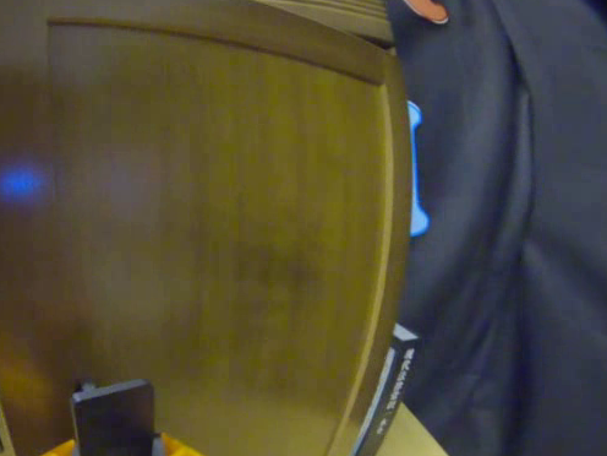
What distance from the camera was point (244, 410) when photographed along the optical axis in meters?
0.190

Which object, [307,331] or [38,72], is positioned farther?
[307,331]

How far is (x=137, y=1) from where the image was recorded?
0.388 feet

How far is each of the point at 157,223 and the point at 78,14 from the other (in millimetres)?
94

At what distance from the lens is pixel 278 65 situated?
0.545ft

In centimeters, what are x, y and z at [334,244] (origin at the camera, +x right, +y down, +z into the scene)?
(1.6, 0.9, 20.5)

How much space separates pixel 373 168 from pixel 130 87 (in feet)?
0.447

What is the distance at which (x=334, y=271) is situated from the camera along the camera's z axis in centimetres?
20.9

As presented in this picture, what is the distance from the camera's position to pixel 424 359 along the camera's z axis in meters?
0.896

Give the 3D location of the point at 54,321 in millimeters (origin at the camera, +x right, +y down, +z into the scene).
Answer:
(-84, 37, 111)

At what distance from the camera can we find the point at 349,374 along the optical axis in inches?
9.56

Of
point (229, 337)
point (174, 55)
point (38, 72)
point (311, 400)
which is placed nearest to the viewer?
point (38, 72)

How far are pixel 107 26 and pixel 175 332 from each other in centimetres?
14.1

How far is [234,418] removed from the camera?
187 millimetres

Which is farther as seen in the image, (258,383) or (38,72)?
(258,383)

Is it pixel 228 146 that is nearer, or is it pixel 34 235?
pixel 34 235

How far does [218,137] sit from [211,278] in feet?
0.215

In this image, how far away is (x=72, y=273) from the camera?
115 mm

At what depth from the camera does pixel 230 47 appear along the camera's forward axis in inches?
5.88

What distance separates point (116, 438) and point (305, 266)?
0.123 meters

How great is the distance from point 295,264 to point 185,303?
6.0 centimetres

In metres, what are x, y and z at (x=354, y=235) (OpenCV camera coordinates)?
(0.028, 0.004, 0.214)

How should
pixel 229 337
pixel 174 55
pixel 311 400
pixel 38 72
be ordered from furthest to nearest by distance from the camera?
pixel 311 400
pixel 229 337
pixel 174 55
pixel 38 72
